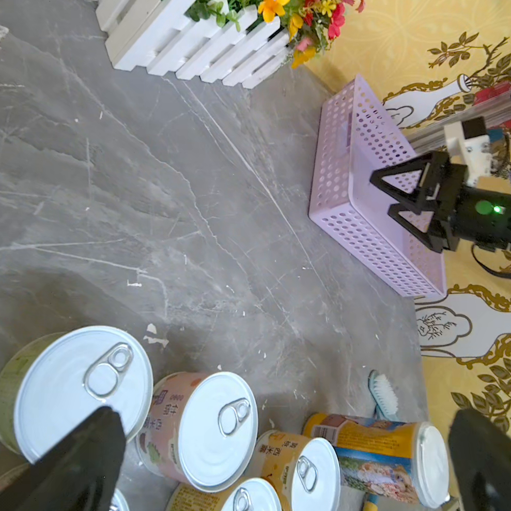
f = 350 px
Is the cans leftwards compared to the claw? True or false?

true

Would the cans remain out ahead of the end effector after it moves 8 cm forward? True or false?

true

